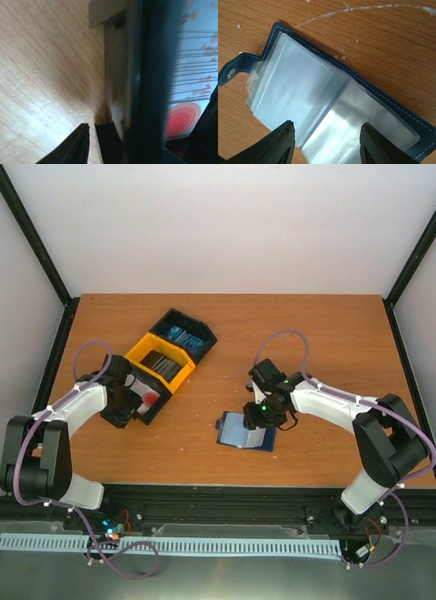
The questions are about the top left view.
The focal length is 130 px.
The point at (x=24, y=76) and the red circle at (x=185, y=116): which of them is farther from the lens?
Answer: The red circle at (x=185, y=116)
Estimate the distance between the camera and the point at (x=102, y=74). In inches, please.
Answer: ~4.2 inches
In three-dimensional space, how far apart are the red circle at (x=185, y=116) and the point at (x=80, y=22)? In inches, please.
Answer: ~5.0 inches
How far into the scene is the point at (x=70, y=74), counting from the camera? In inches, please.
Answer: ~3.9 inches
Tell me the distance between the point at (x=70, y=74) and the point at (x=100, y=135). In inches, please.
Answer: ~2.0 inches
